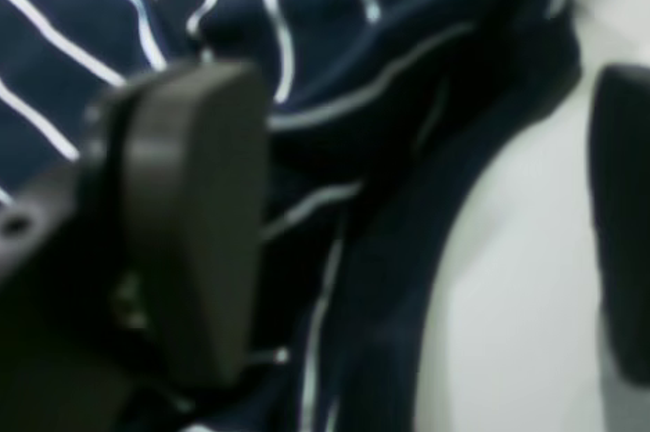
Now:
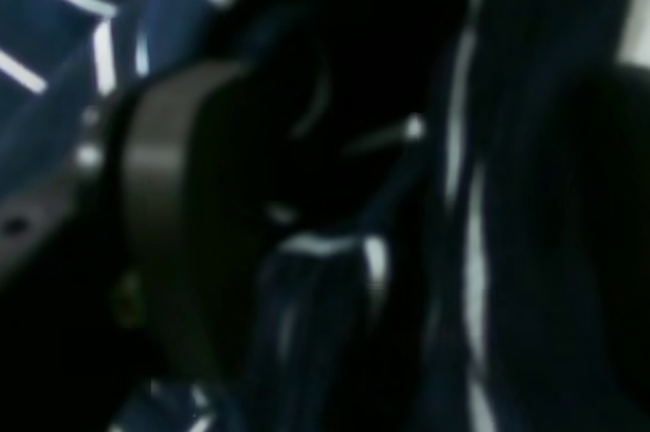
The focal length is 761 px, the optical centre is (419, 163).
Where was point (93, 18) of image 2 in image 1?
hidden
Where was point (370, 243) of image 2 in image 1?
out of view
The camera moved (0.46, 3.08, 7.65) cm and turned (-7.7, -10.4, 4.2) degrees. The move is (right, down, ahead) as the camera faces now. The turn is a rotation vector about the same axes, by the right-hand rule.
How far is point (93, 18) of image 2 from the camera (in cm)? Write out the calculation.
Same point in image 1: hidden, so can't triangulate
Depth by eye ≈ 17.6 cm
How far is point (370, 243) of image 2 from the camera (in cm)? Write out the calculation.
Same point in image 1: out of view, so can't triangulate
Depth by eye ≈ 12.0 cm
